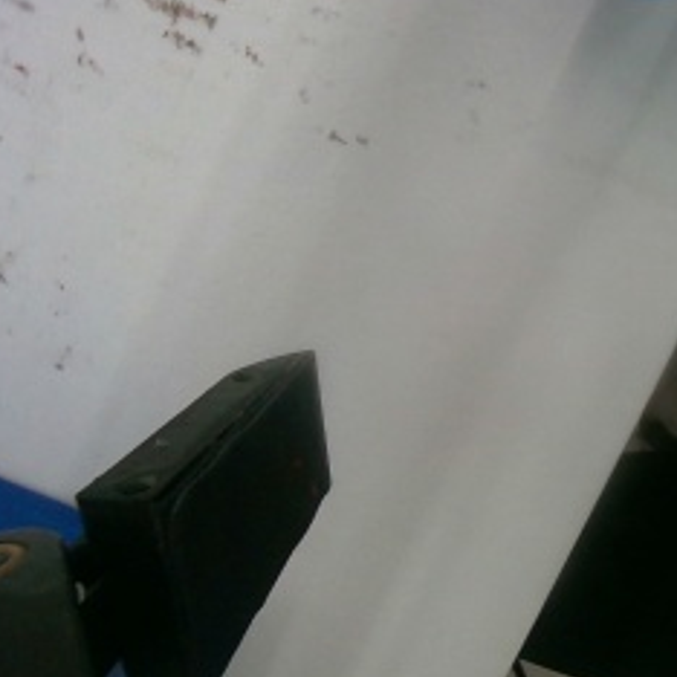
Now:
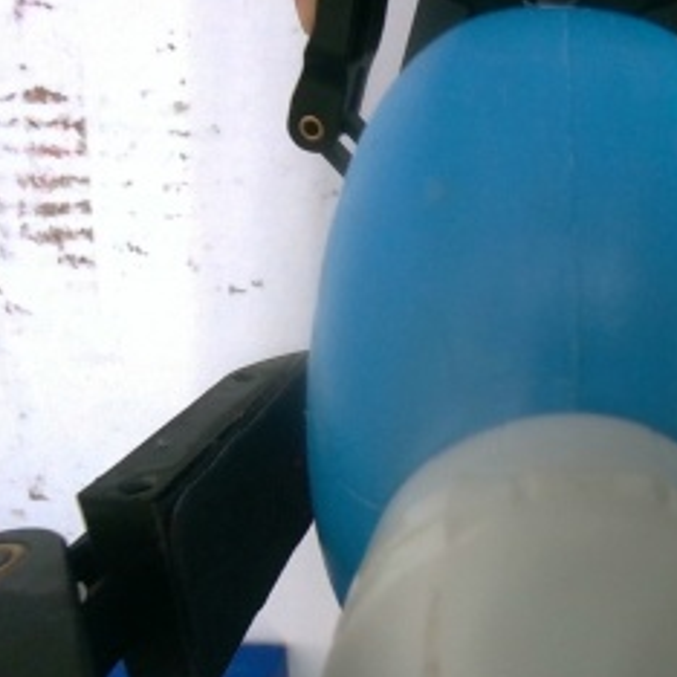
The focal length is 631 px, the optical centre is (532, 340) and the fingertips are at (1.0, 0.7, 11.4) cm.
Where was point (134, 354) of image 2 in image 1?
[195, 162]
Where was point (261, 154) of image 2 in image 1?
[426, 19]
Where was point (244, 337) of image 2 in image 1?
[321, 189]
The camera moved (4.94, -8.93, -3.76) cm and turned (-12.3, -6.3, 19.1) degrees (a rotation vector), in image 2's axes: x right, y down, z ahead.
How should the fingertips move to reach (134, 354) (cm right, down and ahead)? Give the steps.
Match in image 1: (195, 162)
Lens distortion: small
Without the rotation = (195, 162) rotated by (12.3, 6.3, -19.1) degrees = (199, 137)
Shift in y = 137 − 354 = -217 px
Pixels from centre = 137 − 340 = -203 px
Depth = (focal length × move down − pixels from centre × move ahead) / shift = (631 × (-8.93) − (-203) × (-3.76)) / (-217) = (-5634.83 − 763.28) / (-217) = -6398.11 / (-217) = 29.5 cm
Right of the camera ≈ -18.9 cm
Down from the camera ≈ 0.7 cm
Offset = (right, down, depth) − fingertips = (-18.9, 0.7, 29.5) − (1.0, 0.7, 11.4) = (-19.9, 0.0, 18.1) cm
Between the fingers? no
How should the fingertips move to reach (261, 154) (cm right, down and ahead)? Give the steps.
Match in image 1: (426, 19)
Lens distortion: small
Without the rotation = (426, 19) rotated by (12.3, 6.3, -19.1) degrees = (352, -112)
Shift in y = -112 − 154 = -266 px
Pixels from centre = -112 − 340 = -452 px
Depth = (focal length × move down − pixels from centre × move ahead) / shift = (631 × (-8.93) − (-452) × (-3.76)) / (-266) = (-5634.83 − 1699.52) / (-266) = -7334.35 / (-266) = 27.6 cm
Right of the camera = (x − centre x) × depth / focal length = (261 − 532) × 27.6 / 631 = -11.9 cm
Down from the camera = (y − centre y) × depth / focal length = (154 − 340) × 27.6 / 631 = -8.1 cm
Offset = (right, down, depth) − fingertips = (-11.9, -8.1, 27.6) − (1.0, 0.7, 11.4) = (-12.9, -8.8, 16.2) cm
Between the fingers? no
